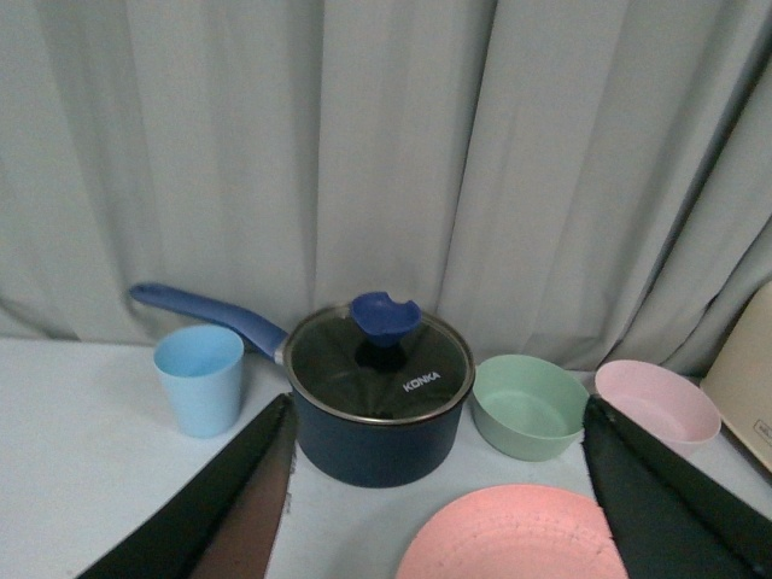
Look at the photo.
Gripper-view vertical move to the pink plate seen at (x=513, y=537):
Down
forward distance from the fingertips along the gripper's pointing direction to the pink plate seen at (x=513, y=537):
14.9 centimetres
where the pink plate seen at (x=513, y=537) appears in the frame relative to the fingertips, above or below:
Below
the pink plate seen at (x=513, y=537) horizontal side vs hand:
Right
